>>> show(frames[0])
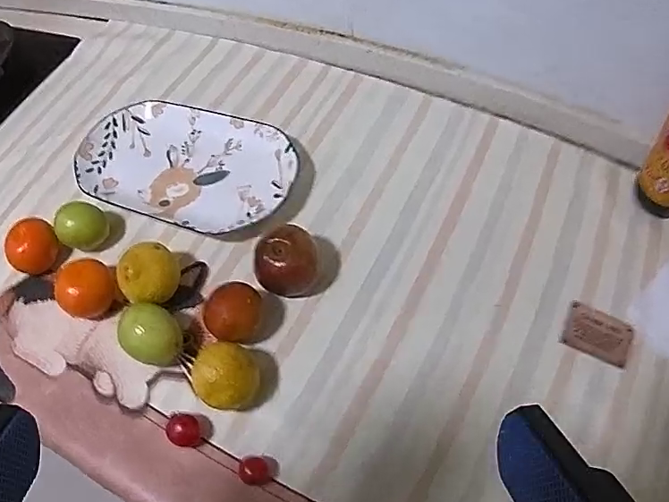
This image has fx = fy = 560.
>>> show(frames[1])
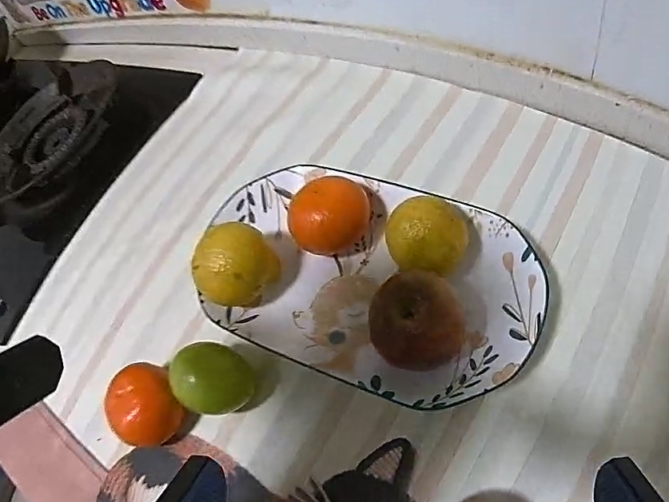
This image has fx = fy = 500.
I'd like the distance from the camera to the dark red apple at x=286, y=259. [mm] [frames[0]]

The camera is 495 millimetres from the dark red apple at x=286, y=259.

